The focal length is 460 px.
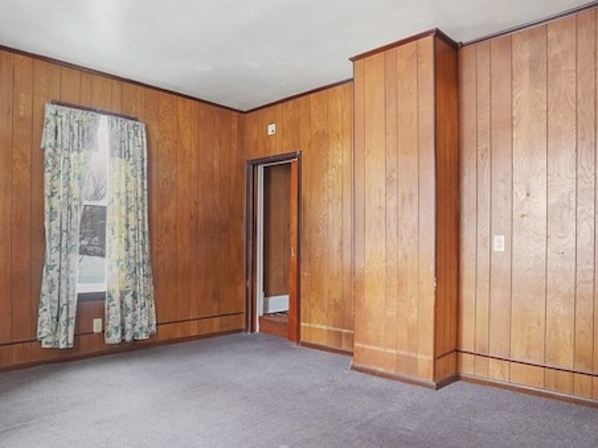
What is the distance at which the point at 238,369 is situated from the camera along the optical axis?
4.09m

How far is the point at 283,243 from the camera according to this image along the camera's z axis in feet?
21.4

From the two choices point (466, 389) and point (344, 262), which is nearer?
point (466, 389)

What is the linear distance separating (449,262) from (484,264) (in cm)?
29

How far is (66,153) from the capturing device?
416 cm

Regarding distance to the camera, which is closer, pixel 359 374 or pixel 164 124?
pixel 359 374

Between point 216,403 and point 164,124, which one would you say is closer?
point 216,403

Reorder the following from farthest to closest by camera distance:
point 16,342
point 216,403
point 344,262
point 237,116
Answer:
point 237,116, point 344,262, point 16,342, point 216,403

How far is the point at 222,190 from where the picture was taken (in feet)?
18.6

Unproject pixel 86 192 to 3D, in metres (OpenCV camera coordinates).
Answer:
(-2.09, -0.31, 4.37)

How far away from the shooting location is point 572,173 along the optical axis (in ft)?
11.5

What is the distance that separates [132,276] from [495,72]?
12.5 feet

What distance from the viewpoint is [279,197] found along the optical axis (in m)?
6.48

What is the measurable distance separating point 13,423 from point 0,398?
1.87 ft

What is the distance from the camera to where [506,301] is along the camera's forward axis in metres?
3.76

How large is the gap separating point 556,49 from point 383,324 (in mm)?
2509

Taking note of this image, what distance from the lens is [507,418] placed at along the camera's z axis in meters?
3.10

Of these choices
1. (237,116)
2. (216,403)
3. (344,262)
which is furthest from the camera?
(237,116)

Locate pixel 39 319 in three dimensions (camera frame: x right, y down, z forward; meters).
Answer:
(-2.36, 0.87, 3.99)

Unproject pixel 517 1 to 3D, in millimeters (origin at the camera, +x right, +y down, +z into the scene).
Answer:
(1528, -1559, 3350)

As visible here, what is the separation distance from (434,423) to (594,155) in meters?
2.19

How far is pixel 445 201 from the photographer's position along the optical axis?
385 centimetres

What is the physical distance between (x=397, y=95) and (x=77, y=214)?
310 centimetres
